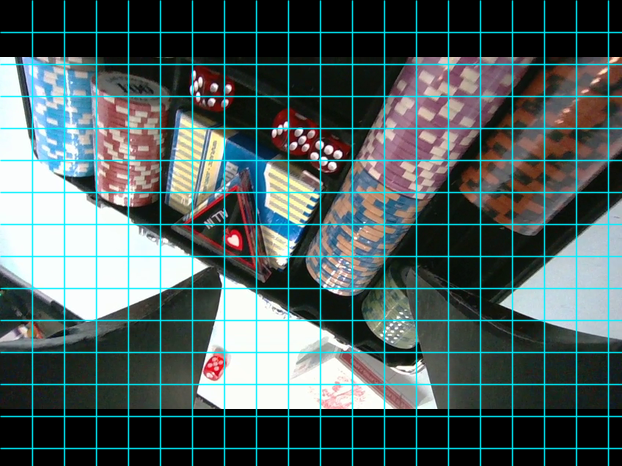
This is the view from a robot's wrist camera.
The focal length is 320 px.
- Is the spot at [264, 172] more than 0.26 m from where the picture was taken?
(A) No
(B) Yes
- (A) No
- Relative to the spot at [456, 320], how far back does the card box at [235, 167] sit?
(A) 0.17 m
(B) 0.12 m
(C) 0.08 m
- (C) 0.08 m
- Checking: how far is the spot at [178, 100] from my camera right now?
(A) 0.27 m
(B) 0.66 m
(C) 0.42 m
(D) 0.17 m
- (D) 0.17 m
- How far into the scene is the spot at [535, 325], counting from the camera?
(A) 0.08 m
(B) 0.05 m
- (A) 0.08 m
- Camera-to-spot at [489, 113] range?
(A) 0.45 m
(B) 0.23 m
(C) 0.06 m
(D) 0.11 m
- (D) 0.11 m
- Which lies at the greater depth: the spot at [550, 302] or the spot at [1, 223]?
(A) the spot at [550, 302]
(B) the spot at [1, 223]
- (B) the spot at [1, 223]
